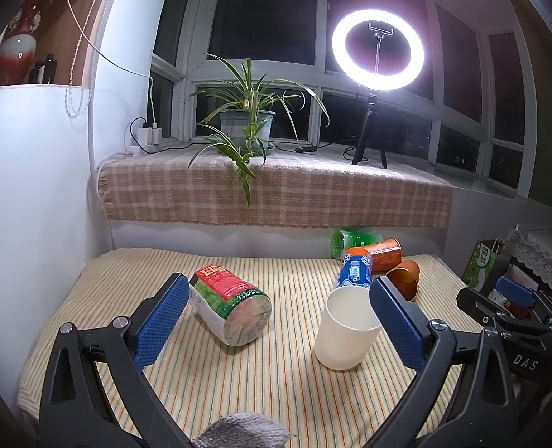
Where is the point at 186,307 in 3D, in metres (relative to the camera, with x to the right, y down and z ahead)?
(-0.142, 0.135, 0.314)

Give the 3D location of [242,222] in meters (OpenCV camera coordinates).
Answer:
(-0.072, -0.003, 0.469)

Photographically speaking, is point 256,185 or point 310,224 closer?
point 256,185

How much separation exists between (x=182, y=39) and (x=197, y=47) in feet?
0.34

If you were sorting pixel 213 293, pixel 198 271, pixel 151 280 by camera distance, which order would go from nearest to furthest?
pixel 213 293
pixel 198 271
pixel 151 280

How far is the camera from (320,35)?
856 millimetres

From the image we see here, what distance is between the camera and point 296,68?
0.94 m

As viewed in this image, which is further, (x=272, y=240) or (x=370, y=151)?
(x=370, y=151)

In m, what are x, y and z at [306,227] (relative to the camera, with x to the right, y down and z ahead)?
(0.067, 0.008, 0.486)

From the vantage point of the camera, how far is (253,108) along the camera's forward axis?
38.6cm

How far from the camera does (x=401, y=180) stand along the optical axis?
17.95 inches

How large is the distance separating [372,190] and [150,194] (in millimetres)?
490

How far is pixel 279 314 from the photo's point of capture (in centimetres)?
32.5

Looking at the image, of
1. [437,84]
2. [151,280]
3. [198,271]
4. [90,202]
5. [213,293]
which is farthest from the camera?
[437,84]

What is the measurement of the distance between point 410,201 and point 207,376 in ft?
1.82

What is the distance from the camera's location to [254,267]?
1.430 feet

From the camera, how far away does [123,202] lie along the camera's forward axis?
1.386 feet

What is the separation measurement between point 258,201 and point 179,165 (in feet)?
0.60

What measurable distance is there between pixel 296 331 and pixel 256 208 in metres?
0.26

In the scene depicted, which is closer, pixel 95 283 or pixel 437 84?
pixel 95 283

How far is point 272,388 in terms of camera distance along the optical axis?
0.677 ft

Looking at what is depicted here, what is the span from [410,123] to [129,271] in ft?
5.21

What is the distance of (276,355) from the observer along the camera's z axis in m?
0.25
